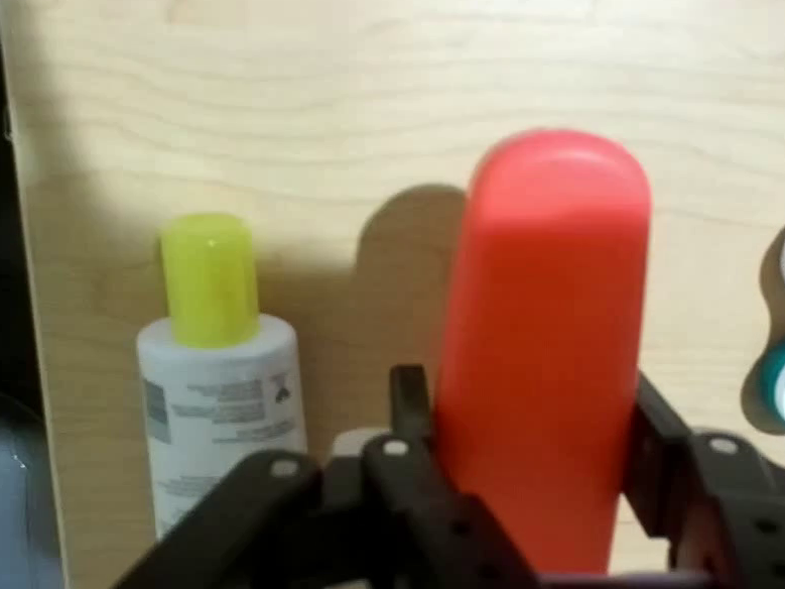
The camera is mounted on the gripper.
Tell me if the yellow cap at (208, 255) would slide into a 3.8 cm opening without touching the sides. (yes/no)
Yes.
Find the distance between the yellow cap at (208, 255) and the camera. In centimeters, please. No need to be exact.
18
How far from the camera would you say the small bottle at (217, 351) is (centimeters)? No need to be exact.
18
